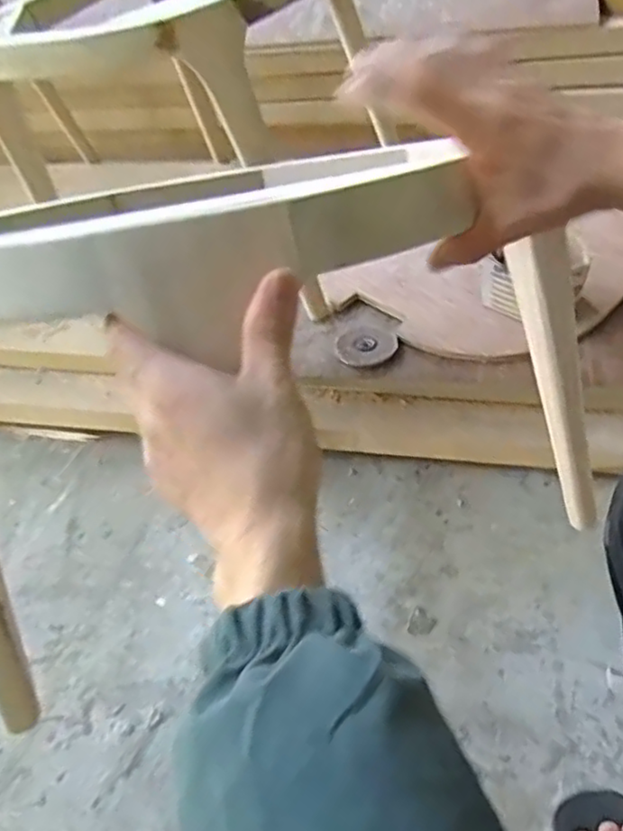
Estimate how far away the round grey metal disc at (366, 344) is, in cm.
99.9
